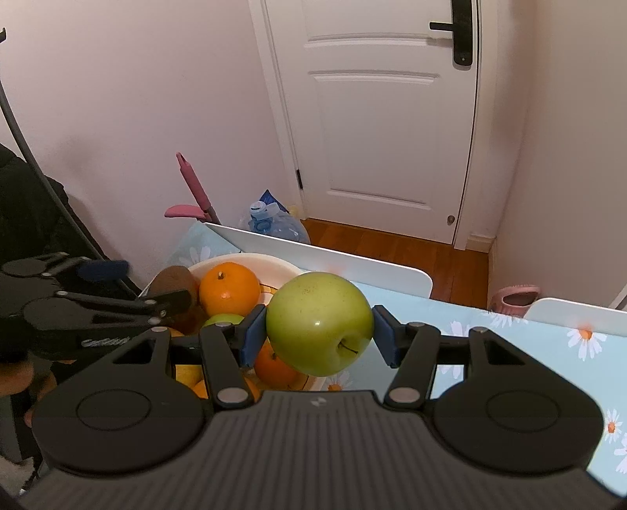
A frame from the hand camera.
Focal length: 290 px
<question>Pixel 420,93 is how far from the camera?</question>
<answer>Its depth is about 34.7 in.</answer>
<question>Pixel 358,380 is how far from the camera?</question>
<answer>Its depth is about 8.9 in.</answer>
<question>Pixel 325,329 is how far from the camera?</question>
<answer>Its depth is about 4.5 in.</answer>
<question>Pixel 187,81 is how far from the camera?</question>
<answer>Its depth is about 29.1 in.</answer>
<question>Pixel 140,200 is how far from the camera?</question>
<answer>Its depth is about 27.6 in.</answer>
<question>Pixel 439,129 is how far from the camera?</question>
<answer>Its depth is about 37.2 in.</answer>
